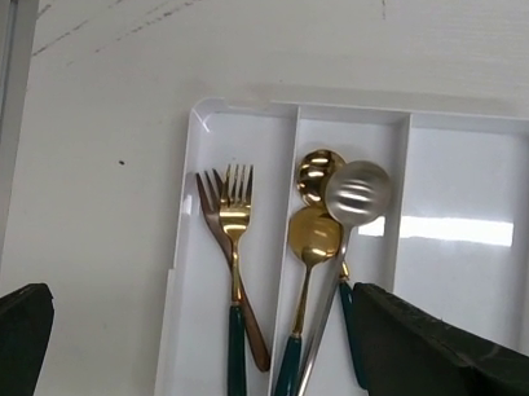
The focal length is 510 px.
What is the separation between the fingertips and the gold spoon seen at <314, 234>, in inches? 9.9 inches
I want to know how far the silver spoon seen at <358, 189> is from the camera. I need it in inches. 14.5 inches
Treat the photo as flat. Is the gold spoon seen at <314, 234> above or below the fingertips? above
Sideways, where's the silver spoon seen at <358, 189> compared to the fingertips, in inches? right: 4.3 inches
